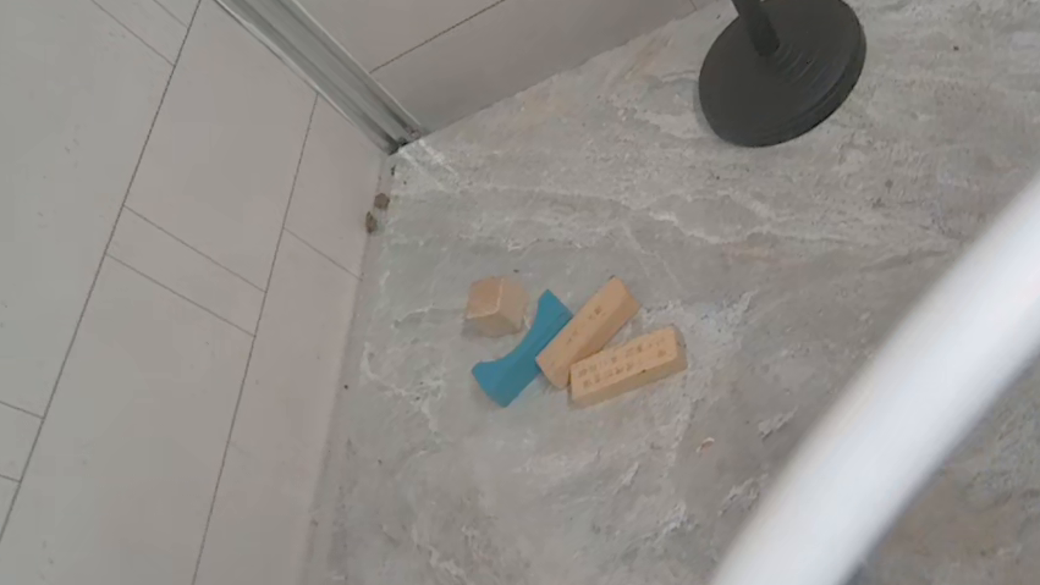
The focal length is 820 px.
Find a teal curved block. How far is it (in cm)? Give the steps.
Location: (507, 375)
Edge pixels: (485, 392), (565, 306)
Span in pixels = sqrt((565 - 485)^2 + (392 - 306)^2) = 117 px
True span ≈ 7.5 cm
Distance from the camera = focal length * true span / span in pixels = 820 * 7.5 / 117 = 52.6 cm
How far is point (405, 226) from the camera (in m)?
0.713
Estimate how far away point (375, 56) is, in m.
0.761
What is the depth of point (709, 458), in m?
0.464
